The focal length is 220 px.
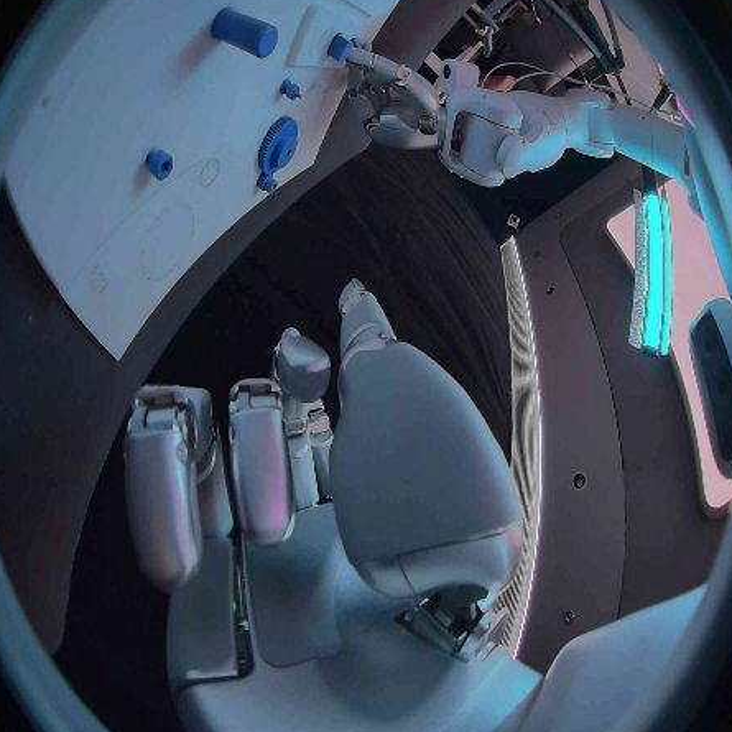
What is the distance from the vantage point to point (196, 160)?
0.12 m

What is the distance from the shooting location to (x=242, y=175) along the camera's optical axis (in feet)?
0.61

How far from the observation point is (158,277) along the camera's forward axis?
148 mm

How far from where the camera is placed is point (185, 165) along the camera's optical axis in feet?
0.36

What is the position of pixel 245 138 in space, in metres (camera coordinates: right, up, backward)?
(-0.114, 0.178, -0.154)

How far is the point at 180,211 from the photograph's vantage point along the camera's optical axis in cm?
13.4

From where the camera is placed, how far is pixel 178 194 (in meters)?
0.12

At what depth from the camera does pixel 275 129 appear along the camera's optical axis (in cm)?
17.4

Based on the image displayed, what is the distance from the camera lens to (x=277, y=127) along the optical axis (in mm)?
174

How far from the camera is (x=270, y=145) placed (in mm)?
180

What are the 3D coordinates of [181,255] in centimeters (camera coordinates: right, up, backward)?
(-18.5, 9.1, -16.8)
